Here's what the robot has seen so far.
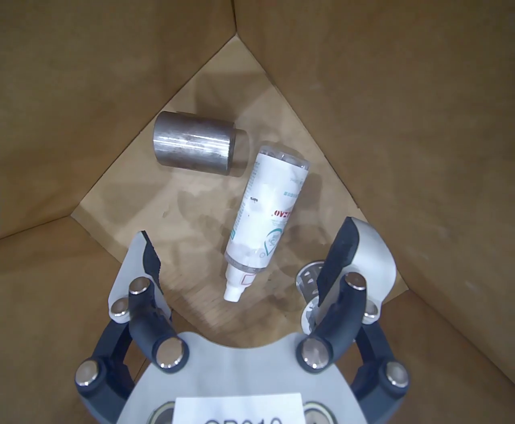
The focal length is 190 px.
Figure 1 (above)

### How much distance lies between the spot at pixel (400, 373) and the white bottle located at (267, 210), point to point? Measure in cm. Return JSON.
{"result_cm": 10.3}

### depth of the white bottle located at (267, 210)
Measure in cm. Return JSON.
{"result_cm": 13.8}

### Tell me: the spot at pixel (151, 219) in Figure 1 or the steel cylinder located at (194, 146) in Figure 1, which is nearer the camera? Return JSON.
{"result": "steel cylinder located at (194, 146) in Figure 1"}

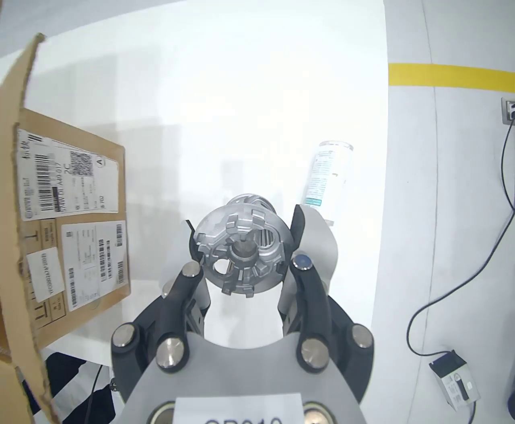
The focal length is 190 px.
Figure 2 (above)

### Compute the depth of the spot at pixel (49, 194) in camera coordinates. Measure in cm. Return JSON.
{"result_cm": 17.8}

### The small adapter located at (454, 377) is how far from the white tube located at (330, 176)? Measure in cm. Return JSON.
{"result_cm": 114.1}

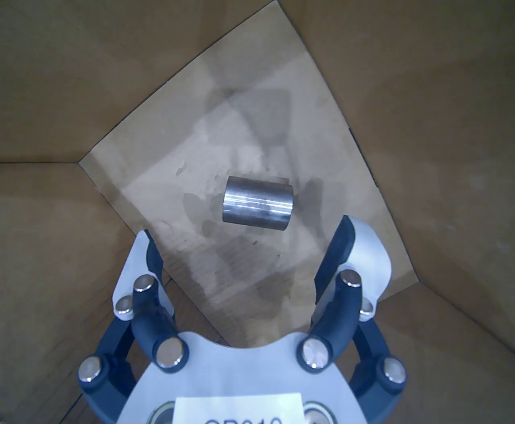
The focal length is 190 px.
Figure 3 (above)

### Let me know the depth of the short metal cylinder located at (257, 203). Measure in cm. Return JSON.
{"result_cm": 13.1}

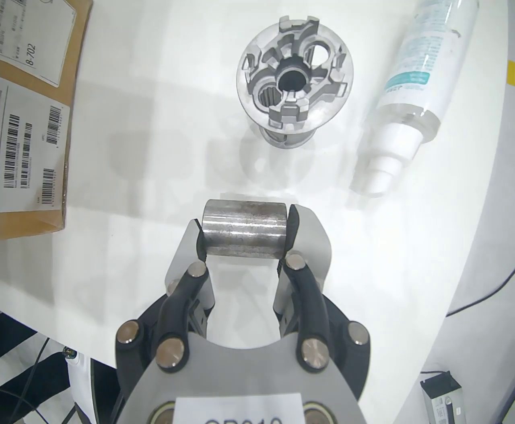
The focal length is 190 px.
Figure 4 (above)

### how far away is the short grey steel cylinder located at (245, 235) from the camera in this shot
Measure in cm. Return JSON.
{"result_cm": 11.1}

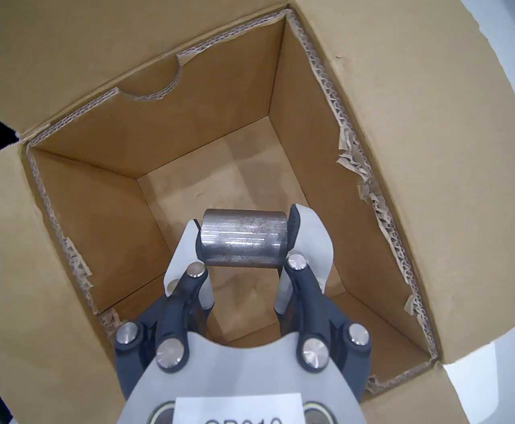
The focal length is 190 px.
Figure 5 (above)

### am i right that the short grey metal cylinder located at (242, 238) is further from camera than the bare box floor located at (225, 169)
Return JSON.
{"result": false}

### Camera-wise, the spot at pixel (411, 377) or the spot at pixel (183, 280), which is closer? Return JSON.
{"result": "spot at pixel (183, 280)"}

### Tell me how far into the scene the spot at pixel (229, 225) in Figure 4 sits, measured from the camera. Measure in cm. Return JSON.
{"result_cm": 11.1}

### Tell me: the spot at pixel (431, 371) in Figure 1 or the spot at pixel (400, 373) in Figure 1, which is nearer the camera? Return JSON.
{"result": "spot at pixel (400, 373) in Figure 1"}

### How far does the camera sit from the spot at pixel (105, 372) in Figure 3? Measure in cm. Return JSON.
{"result_cm": 6.2}

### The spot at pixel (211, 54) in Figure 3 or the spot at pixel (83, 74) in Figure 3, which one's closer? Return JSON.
{"result": "spot at pixel (83, 74) in Figure 3"}

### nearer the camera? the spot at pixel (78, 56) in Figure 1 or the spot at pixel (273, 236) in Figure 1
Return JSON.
{"result": "spot at pixel (78, 56) in Figure 1"}

